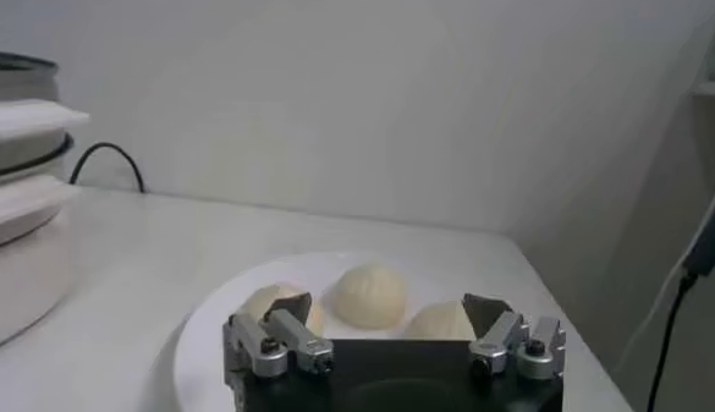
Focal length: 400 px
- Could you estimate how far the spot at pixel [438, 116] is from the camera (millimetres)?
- Somewhere near 564 millimetres.
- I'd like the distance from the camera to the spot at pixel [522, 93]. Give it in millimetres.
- It's roughly 544 millimetres from the lens.
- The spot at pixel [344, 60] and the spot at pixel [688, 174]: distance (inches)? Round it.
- Looks like 21 inches.
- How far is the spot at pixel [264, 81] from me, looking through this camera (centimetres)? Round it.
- About 57 centimetres from the camera.
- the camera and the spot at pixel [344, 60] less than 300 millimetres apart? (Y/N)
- N
